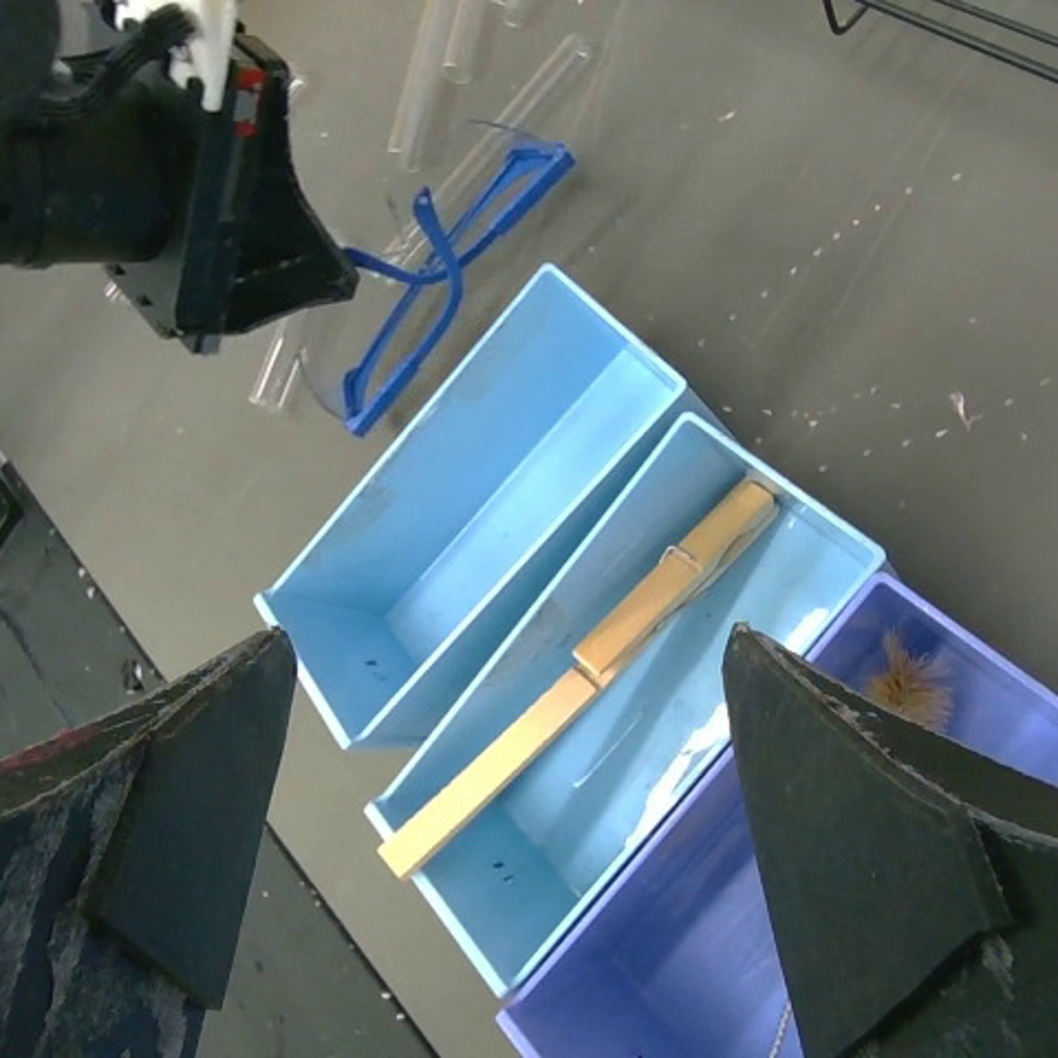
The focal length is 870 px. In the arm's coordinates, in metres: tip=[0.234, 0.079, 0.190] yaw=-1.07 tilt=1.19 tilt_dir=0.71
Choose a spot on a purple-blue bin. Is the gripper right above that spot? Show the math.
Purple-blue bin: pixel (668, 970)
Going straight down, the gripper lands at: (749, 714)
Gap right in the image ~ -0.034 m
Gap up in the image ~ -0.086 m
Image right, in the arm's axes = (cos(yaw), sin(yaw)) = (cos(-1.07), sin(-1.07)) = (0.480, -0.877)
Image up, in the arm's axes = (-sin(yaw), cos(yaw)) = (0.877, 0.480)
Move = gap right * image right + gap up * image up = -0.034 * (0.480, -0.877) + (-0.086) * (0.877, 0.480) = (-0.092, -0.011) m
Goal = tip + move = (0.234, 0.079) + (-0.092, -0.011) = (0.142, 0.068) m
Length of the move = sqrt((-0.092)**2 + (-0.011)**2) = 0.093 m
Lined up (within 0.02 m)? 0.093 >= 0.02, so no
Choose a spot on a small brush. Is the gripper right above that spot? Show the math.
Small brush: pixel (909, 684)
Going straight down, the gripper lands at: (749, 714)
Gap right in the image ~ 0.055 m
Gap up in the image ~ 0.005 m
Image right, in the arm's axes = (cos(yaw), sin(yaw)) = (cos(-1.07), sin(-1.07)) = (0.480, -0.877)
Image up, in the arm's axes = (-sin(yaw), cos(yaw)) = (0.877, 0.480)
Move = gap right * image right + gap up * image up = 0.055 * (0.480, -0.877) + 0.005 * (0.877, 0.480) = (0.031, -0.046) m
Goal = tip + move = (0.234, 0.079) + (0.031, -0.046) = (0.265, 0.033) m
Length of the move = sqrt(0.031**2 + (-0.046)**2) = 0.055 m
Lined up (within 0.02 m)? 0.055 >= 0.02, so no
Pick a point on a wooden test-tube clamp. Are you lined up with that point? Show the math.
Wooden test-tube clamp: pixel (728, 530)
Going straight down, the gripper lands at: (749, 714)
Gap right in the image ~ 0.003 m
Gap up in the image ~ 0.060 m
Image right, in the arm's axes = (cos(yaw), sin(yaw)) = (cos(-1.07), sin(-1.07)) = (0.480, -0.877)
Image up, in the arm's axes = (-sin(yaw), cos(yaw)) = (0.877, 0.480)
Move = gap right * image right + gap up * image up = 0.003 * (0.480, -0.877) + 0.060 * (0.877, 0.480) = (0.054, 0.026) m
Goal = tip + move = (0.234, 0.079) + (0.054, 0.026) = (0.288, 0.105) m
Length of the move = sqrt(0.054**2 + 0.026**2) = 0.060 m
Lined up (within 0.02 m)? 0.060 >= 0.02, so no
